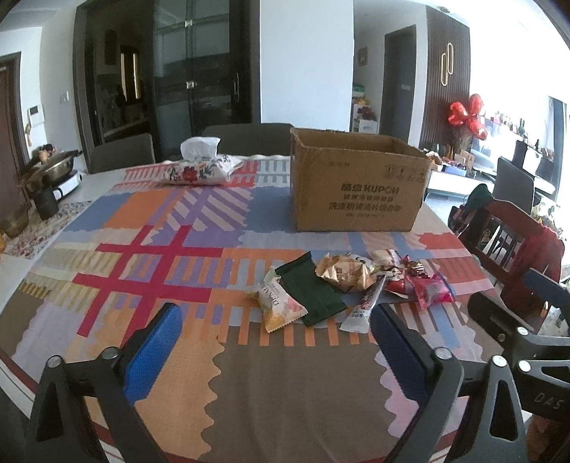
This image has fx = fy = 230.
Which is the more faraway one, the spot at pixel (285, 176) or the spot at pixel (314, 326)?
The spot at pixel (285, 176)

Depth reading at the spot at pixel (412, 112)? [feet]
7.3 ft

the spot at pixel (183, 67) or the spot at pixel (134, 102) nearer to camera
The spot at pixel (183, 67)

In terms of distance from the camera, does the spot at pixel (364, 120) exceed the spot at pixel (167, 205)? Answer yes or no.
Yes

Any idea how far the spot at pixel (412, 112) is from the spot at pixel (134, 102)? [feet]
12.8 ft

